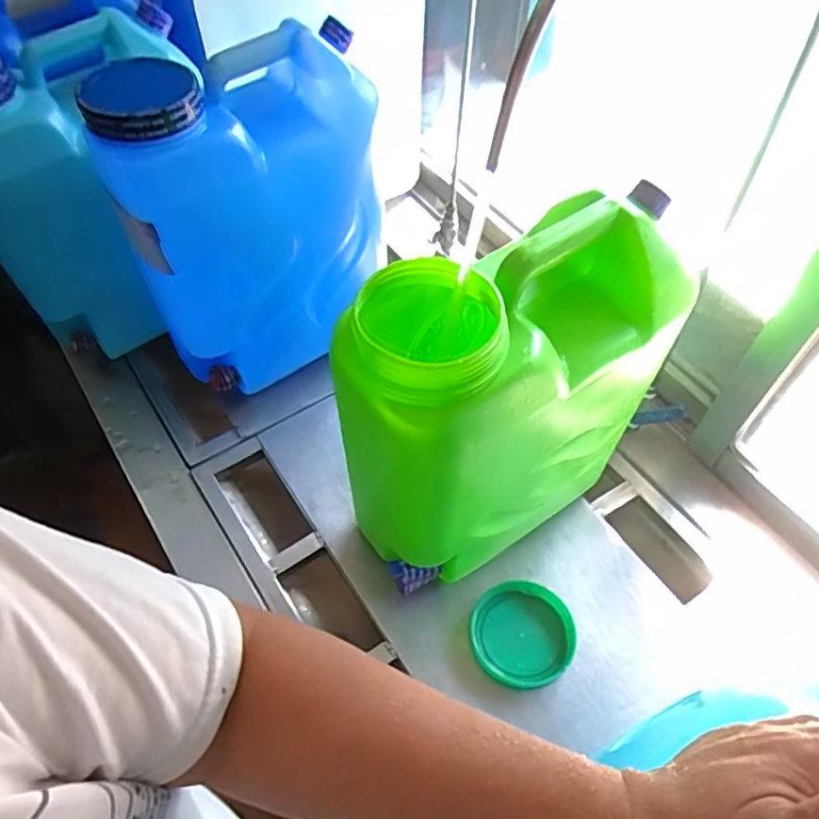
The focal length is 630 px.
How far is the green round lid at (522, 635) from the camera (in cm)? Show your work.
Edge pixels: (522, 580), (522, 691)
Real size ≈ 13.3 cm
Size in pixels = 691 − 580 = 111 px
Depth = focal length × real size / size in pixels = 630 × 13.3 / 111 = 75.5 cm
